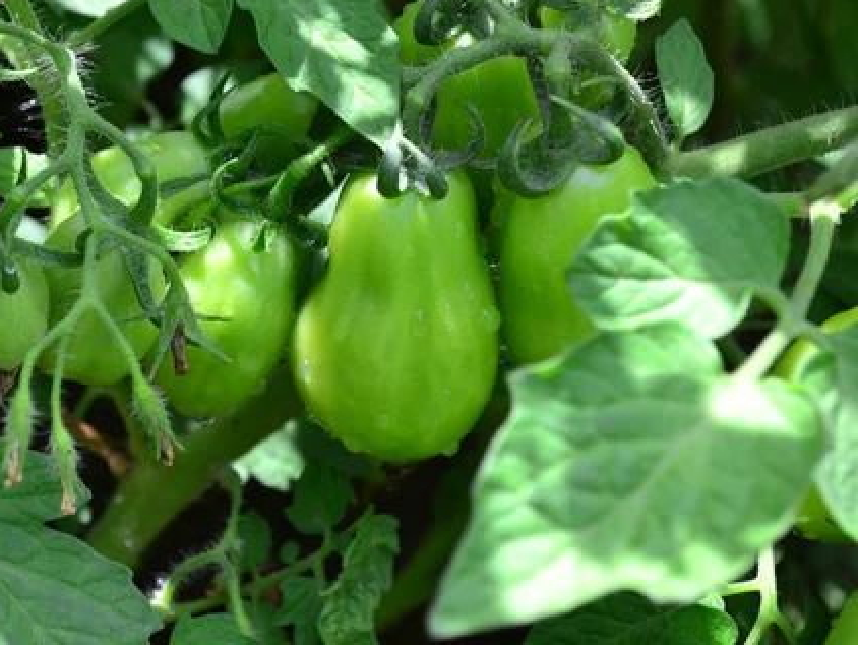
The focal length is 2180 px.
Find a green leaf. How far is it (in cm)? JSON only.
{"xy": [627, 483], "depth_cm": 43.6}
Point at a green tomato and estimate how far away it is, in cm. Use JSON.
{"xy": [399, 324], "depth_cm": 54.3}
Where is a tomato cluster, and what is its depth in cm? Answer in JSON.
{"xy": [373, 285], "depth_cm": 54.5}
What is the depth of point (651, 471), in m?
0.437
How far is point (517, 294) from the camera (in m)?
0.547
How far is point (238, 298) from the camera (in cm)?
56.4
